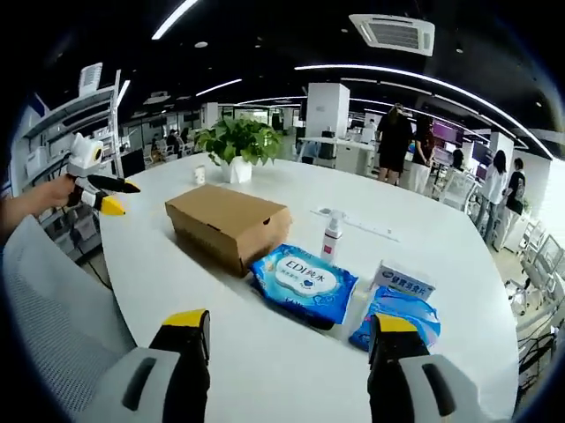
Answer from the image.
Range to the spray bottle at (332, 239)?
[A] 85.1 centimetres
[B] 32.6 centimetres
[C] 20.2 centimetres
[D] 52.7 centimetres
B
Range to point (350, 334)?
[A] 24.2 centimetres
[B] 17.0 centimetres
A
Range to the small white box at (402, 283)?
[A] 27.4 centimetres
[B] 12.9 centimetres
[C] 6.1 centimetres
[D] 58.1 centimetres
A
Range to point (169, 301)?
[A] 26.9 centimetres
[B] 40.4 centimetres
A
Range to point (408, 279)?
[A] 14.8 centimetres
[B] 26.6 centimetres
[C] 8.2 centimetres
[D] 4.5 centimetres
B
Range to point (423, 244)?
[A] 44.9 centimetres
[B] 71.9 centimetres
A
